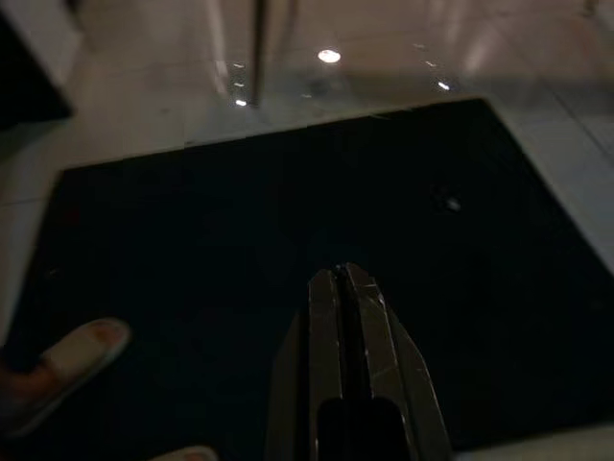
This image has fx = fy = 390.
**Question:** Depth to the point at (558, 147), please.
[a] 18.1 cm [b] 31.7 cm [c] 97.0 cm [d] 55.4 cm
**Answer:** c

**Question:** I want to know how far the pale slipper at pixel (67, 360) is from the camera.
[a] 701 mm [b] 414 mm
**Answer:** a

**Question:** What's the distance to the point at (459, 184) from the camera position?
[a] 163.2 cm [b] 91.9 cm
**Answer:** b

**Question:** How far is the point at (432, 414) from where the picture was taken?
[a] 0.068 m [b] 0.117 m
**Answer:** a

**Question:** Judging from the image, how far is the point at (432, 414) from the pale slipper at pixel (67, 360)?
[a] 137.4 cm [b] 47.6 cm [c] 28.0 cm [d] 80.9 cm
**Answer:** d

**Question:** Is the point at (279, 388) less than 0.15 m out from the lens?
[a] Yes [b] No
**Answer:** a

